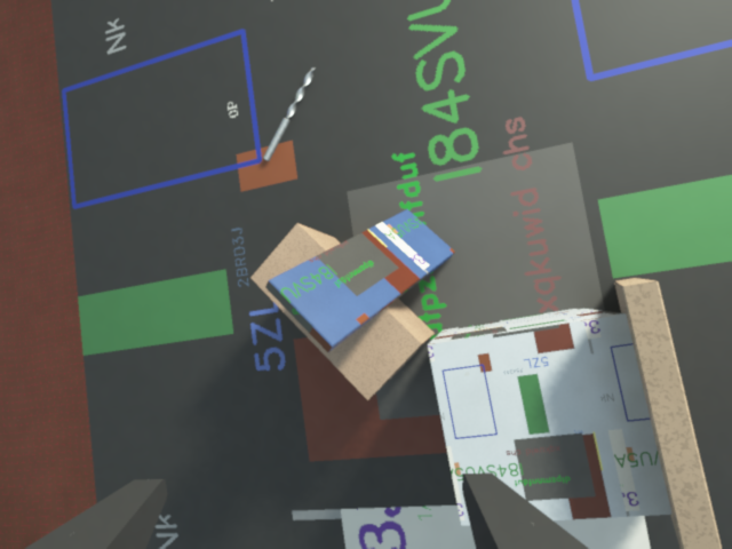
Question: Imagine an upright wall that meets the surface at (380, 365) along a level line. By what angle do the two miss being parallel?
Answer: 90 degrees

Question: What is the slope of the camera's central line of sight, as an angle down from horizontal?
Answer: 75 degrees

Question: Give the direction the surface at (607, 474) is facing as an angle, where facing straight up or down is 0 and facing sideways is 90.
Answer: 0 degrees

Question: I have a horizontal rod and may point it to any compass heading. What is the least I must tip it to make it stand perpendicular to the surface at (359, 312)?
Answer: 33 degrees

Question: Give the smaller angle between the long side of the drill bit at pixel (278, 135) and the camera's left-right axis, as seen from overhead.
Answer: 60 degrees

